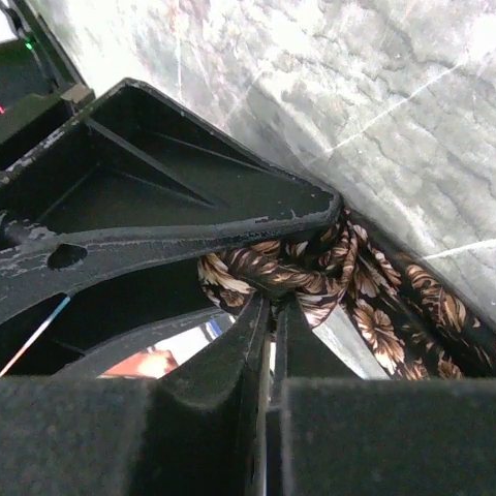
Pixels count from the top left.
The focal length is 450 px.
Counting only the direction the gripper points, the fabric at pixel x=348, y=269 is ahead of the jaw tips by 0.6cm.
